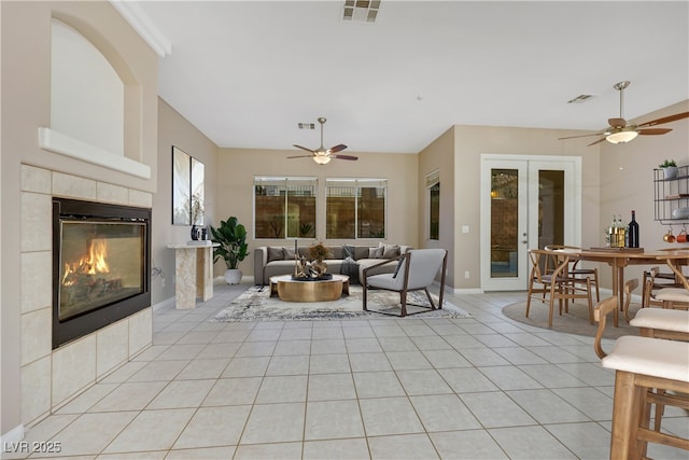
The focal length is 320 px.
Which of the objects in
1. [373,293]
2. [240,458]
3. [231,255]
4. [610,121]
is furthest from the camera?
[231,255]

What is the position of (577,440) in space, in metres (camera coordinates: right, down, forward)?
(1.21, 1.09, 1.68)

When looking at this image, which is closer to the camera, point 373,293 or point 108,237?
point 108,237

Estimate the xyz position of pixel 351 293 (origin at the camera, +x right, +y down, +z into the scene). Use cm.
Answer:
(12, 108, 554)

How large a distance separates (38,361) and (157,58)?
2.73 metres

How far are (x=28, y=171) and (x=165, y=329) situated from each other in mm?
2292

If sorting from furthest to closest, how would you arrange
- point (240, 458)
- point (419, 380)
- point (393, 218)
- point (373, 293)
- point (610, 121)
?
point (393, 218)
point (373, 293)
point (610, 121)
point (419, 380)
point (240, 458)

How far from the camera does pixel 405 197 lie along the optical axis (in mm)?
7816

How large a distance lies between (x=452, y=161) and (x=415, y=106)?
141cm

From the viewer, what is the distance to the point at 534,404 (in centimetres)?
202

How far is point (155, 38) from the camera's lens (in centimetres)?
298

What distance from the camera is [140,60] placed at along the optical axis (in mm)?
2844

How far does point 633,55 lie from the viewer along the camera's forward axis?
133 inches

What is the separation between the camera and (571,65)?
11.8 feet

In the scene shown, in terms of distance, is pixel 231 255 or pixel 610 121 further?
pixel 231 255

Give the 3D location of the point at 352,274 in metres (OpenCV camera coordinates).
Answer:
(0.16, 0.88, 6.45)

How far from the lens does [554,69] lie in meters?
3.68

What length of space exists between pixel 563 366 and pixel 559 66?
315cm

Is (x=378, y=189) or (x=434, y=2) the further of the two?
(x=378, y=189)

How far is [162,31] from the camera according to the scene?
2.99 m

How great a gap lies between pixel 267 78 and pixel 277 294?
3.18 meters

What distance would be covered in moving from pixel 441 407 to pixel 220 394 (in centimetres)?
142

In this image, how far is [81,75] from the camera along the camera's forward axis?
2.59m
